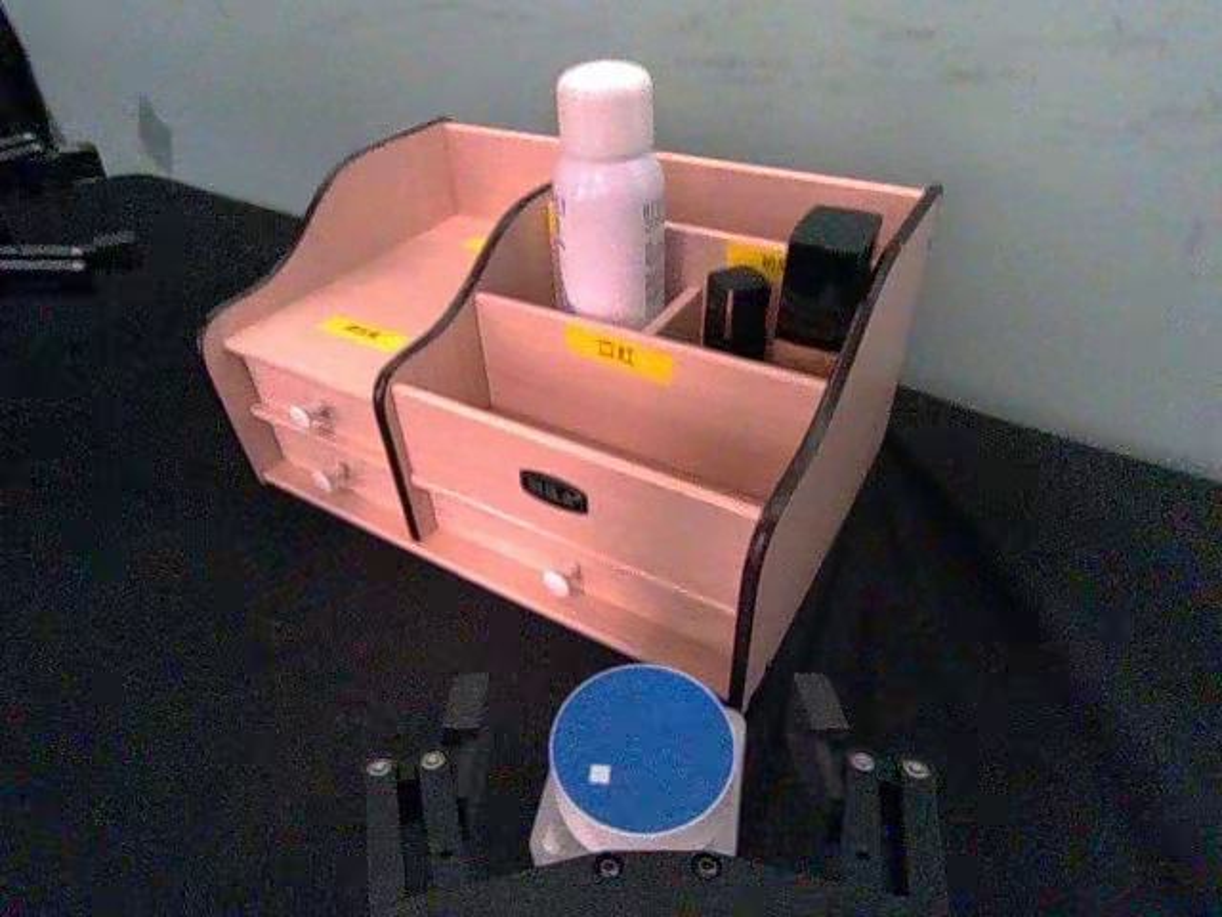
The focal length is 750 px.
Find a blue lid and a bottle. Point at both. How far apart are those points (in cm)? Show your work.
Blue lid: pixel (642, 740), depth ≈ 20.3 cm
Bottle: pixel (608, 186), depth ≈ 28.0 cm
Gap in the image plane ≈ 17.8 cm
Depth gap = 28.0 - 20.3 = 7.7 cm
Distance = sqrt(gap in the image plane^2 + depth gap^2) = sqrt(17.8^2 + 7.7^2) = 19.4 cm
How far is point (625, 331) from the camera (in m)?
0.299
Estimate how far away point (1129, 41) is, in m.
0.308
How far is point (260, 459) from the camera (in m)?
0.392
